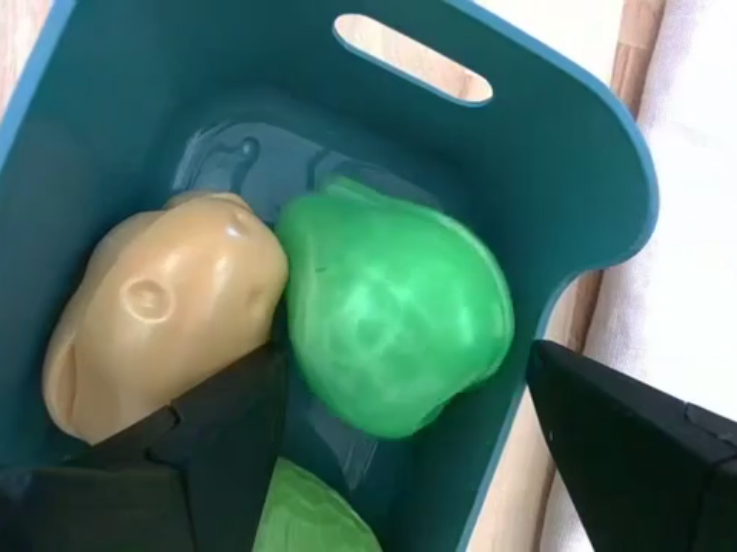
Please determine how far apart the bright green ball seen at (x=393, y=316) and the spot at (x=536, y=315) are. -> 40 mm
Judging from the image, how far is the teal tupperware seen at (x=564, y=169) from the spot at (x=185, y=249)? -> 77 mm
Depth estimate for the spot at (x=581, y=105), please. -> 88 mm
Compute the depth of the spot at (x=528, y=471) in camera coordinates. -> 146 mm
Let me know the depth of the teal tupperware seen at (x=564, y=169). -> 103 mm
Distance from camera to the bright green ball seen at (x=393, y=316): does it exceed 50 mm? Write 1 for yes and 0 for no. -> 1
